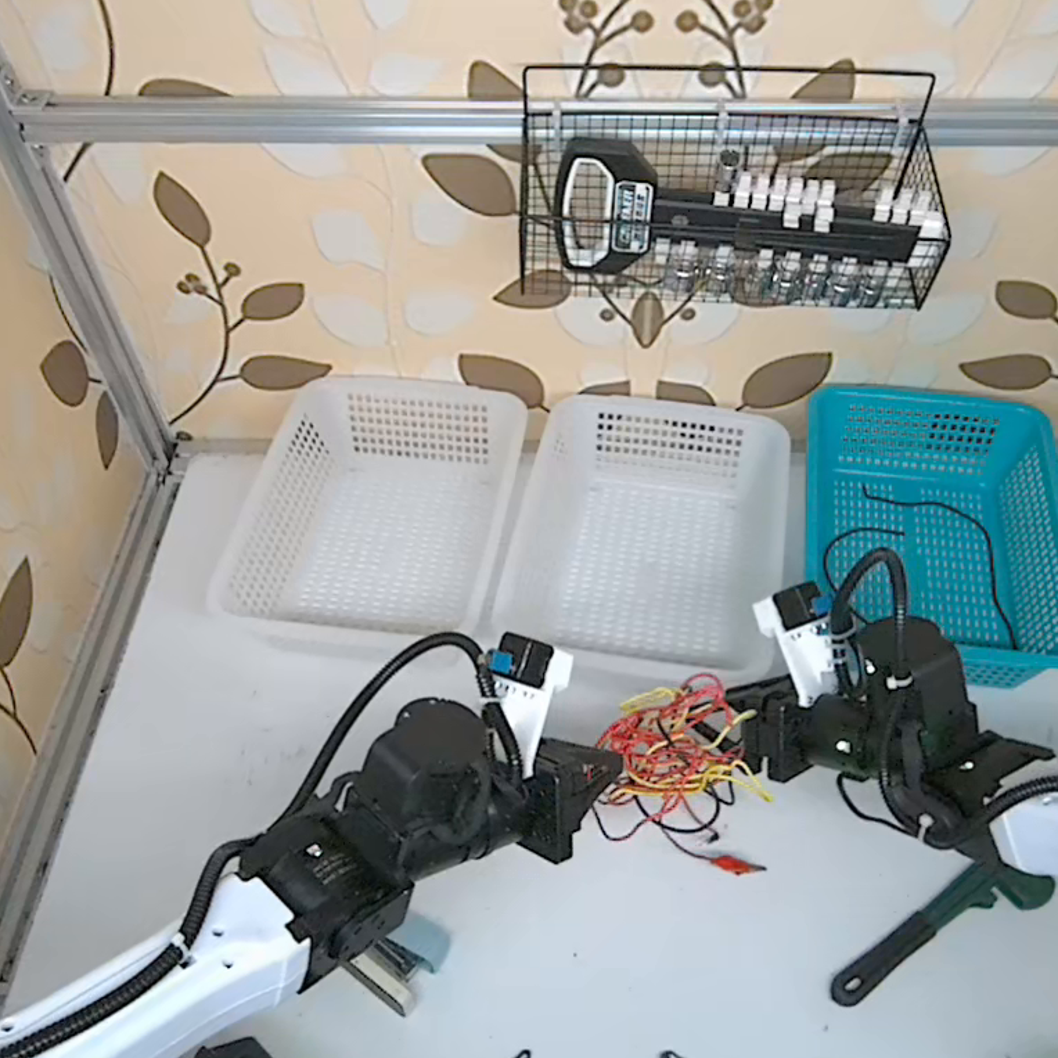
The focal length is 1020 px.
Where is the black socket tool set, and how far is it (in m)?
(614, 212), 0.855 m
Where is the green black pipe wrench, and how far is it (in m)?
(848, 982), 0.832 m
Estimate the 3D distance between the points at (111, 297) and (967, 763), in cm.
97.4
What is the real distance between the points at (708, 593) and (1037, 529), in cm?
34.5
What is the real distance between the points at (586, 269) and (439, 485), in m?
0.371
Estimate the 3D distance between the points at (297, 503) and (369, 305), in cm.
22.8
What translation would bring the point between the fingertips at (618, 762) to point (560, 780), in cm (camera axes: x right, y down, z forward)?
-4.2, -1.0, -10.4
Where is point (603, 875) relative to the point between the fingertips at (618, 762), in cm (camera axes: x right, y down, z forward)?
-0.9, 12.8, 13.5
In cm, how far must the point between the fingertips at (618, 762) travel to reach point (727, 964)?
22.4
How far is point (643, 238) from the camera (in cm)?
87.7
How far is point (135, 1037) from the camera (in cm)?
47.7
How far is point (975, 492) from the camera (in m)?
1.176
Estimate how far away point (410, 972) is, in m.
0.822
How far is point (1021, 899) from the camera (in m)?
0.865
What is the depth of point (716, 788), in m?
0.746
